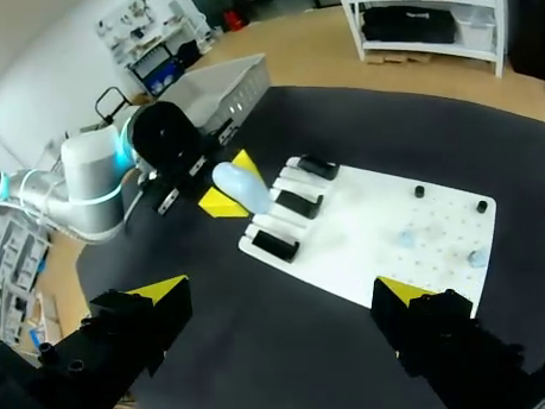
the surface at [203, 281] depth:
0.342 m
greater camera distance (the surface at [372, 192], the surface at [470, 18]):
the surface at [470, 18]
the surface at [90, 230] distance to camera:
0.342 m
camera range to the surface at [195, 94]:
0.701 m
